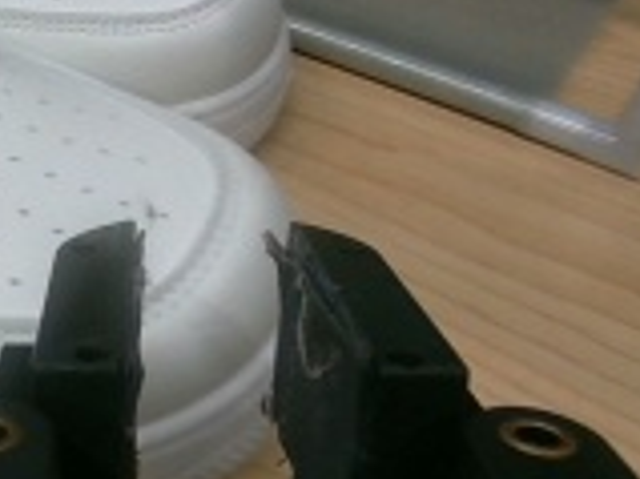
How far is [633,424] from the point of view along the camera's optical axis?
210mm

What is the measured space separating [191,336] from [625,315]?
0.130 meters

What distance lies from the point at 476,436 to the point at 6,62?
132mm

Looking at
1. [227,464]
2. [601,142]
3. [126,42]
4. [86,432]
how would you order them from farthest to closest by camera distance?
[601,142] > [126,42] > [227,464] > [86,432]

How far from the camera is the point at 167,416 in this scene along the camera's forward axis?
0.138 m

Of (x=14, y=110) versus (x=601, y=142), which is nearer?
(x=14, y=110)

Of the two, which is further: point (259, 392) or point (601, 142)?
point (601, 142)

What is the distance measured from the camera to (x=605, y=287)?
238mm

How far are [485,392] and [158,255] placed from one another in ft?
0.315

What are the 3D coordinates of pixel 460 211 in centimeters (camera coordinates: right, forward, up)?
(3.6, 25.1, 0.7)

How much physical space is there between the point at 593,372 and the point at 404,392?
15.1 cm

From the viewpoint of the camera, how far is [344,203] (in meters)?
0.247

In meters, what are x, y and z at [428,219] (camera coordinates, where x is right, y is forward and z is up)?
(0.027, 0.247, 0.005)

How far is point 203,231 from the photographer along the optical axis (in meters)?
0.150

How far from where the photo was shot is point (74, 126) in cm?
16.3

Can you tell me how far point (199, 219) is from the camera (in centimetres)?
15.2

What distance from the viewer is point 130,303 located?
0.084 meters

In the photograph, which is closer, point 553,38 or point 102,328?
point 102,328

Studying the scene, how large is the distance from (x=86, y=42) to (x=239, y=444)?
11.3 cm

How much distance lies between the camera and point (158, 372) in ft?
0.437

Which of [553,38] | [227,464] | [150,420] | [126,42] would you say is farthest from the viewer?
[553,38]

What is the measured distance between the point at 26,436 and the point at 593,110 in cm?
24.3

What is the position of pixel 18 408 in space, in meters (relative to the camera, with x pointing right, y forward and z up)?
(-0.025, 0.070, -0.014)
